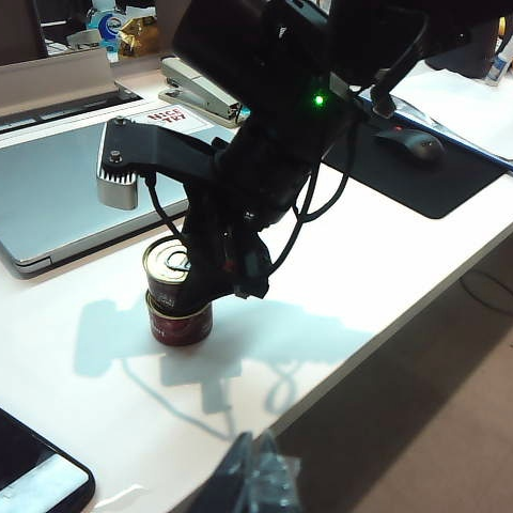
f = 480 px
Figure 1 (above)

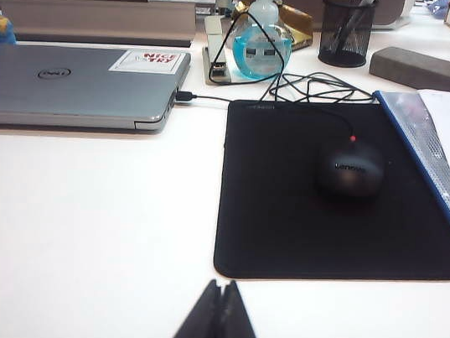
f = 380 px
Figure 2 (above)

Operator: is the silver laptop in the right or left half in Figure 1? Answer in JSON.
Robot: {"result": "left"}
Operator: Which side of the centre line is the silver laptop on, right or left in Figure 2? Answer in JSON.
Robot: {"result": "left"}
